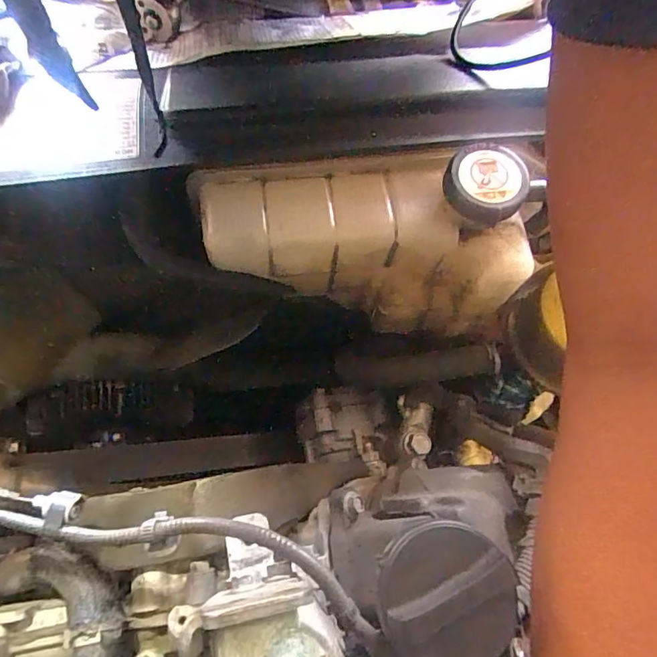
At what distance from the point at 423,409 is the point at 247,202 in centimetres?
22.5

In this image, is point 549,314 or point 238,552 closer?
point 238,552

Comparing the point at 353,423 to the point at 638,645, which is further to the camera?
the point at 353,423

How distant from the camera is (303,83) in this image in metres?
0.374

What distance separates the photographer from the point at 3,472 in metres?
0.354

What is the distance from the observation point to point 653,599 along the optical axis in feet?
0.574

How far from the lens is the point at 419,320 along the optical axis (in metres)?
0.399

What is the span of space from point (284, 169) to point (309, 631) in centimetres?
25.5

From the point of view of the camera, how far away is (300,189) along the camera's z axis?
31.9 cm

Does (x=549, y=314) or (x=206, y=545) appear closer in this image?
(x=206, y=545)

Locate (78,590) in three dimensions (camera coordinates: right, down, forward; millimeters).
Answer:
(-146, 153, 296)

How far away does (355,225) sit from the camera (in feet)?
1.031

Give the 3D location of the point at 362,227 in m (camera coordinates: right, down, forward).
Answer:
(0.021, -0.063, 0.314)

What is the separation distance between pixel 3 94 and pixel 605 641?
1.369 ft

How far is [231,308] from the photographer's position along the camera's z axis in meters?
0.495

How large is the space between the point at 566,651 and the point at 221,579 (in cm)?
20.2

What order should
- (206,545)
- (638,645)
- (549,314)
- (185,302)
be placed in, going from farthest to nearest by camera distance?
(185,302)
(549,314)
(206,545)
(638,645)

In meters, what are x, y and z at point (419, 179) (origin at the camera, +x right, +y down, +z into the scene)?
(0.058, -0.096, 0.325)

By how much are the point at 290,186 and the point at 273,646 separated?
0.808 feet

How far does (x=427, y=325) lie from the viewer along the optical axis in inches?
16.06

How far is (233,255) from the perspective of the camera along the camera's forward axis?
12.38 inches

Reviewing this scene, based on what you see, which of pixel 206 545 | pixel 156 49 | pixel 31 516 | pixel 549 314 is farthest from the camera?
pixel 156 49

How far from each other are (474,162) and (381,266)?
0.090 metres
